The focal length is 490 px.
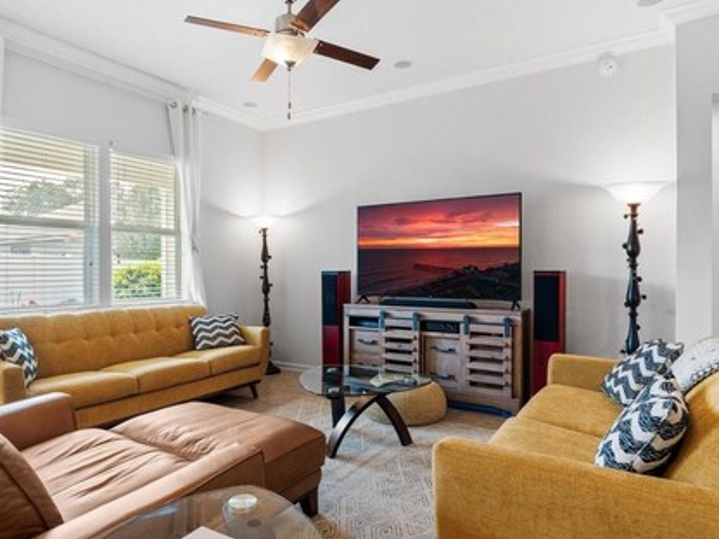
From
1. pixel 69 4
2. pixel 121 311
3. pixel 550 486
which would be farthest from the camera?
pixel 121 311

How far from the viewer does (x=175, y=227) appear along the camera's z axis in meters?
4.77

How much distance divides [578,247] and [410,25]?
2.23 m

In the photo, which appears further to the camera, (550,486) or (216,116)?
(216,116)

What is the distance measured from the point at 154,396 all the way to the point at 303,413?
113 cm

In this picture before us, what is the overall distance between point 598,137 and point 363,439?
304 cm

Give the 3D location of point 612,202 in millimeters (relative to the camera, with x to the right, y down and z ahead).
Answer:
(1993, -532, 4112)

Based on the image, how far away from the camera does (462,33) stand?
12.3 ft

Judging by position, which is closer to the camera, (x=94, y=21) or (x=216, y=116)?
(x=94, y=21)

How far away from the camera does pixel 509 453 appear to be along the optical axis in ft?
4.99

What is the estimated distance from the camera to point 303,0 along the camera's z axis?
3120 mm

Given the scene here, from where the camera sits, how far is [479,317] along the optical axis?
410 centimetres

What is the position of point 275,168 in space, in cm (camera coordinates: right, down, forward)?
(-101, -120, 574)

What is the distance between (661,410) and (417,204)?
3291 millimetres

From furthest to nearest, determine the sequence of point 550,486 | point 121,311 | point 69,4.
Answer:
point 121,311
point 69,4
point 550,486

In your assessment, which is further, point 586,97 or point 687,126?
point 586,97

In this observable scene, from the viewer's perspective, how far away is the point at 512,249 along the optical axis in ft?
13.8

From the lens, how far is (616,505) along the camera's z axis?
1.38 meters

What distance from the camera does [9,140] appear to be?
3464mm

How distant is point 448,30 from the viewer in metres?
3.67

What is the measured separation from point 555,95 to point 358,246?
2161mm

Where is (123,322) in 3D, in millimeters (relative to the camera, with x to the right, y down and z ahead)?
(-1950, 433, 3877)

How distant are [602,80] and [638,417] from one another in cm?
343
